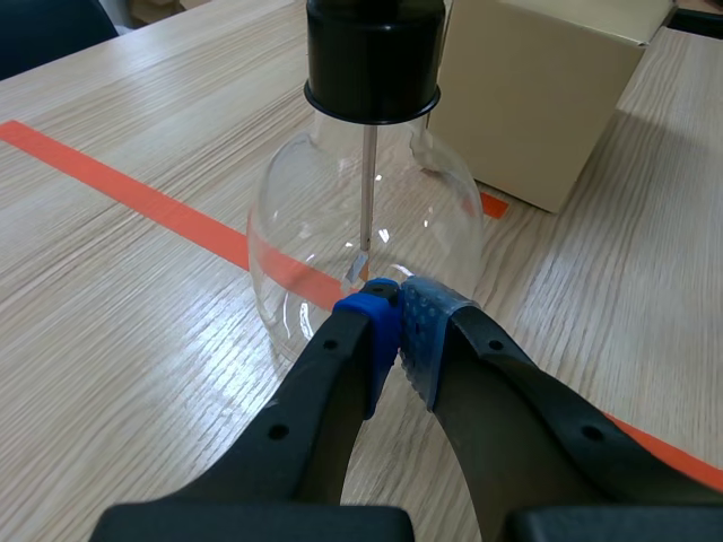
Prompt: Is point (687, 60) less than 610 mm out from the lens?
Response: yes

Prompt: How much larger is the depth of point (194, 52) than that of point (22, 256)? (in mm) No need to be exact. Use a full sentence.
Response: With point (22, 256) set to zero depth, point (194, 52) sits at 163 mm.

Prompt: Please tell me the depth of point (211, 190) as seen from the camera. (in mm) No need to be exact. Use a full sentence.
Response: From where the picture was taken, point (211, 190) is about 270 mm away.

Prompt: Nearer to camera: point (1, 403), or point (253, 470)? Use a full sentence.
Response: Checking point (1, 403) against point (253, 470), the one with less depth is point (253, 470).

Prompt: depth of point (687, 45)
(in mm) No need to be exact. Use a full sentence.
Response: The depth at point (687, 45) is 465 mm.

